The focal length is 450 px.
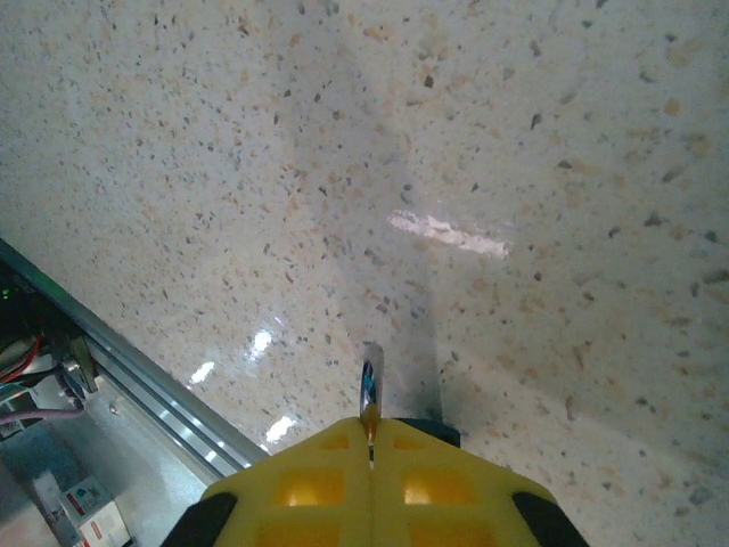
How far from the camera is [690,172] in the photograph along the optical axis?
0.066 metres

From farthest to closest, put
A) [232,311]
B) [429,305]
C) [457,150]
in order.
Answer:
1. [232,311]
2. [429,305]
3. [457,150]

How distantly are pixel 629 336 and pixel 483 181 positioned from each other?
3.9 cm

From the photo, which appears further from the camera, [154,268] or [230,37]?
[154,268]

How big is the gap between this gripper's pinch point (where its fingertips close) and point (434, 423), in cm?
3.6

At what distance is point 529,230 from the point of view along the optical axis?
85 mm

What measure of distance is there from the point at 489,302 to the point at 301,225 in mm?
57

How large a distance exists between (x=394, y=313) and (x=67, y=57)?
167 millimetres

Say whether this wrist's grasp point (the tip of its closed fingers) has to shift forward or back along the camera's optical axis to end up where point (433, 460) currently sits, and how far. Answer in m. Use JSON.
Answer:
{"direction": "back", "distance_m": 0.020}

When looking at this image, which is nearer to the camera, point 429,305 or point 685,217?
point 685,217

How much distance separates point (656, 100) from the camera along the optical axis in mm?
65

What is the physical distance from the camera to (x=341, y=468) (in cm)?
7.2

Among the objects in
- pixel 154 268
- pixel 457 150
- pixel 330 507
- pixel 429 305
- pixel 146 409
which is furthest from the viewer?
pixel 146 409

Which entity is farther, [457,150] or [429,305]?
[429,305]

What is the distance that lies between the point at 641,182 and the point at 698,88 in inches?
0.57

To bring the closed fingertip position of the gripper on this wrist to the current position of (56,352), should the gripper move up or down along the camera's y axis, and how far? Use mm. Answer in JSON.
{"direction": "down", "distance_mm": 31}

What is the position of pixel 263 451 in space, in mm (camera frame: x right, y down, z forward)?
(-49, 83, 212)

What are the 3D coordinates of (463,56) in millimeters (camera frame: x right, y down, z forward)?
(17, -40, 79)

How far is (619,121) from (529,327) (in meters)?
0.043

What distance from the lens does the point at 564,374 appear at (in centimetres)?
9.3

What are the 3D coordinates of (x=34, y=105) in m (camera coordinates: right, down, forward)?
(-0.161, -0.084, 0.215)

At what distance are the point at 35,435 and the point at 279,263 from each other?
78.5 cm

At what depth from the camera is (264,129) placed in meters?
0.119

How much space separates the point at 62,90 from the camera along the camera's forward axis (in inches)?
7.43

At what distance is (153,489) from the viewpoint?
0.426 meters

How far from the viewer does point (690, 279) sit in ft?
0.234

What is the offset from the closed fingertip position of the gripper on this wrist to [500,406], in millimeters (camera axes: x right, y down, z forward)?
(31, -4, 15)
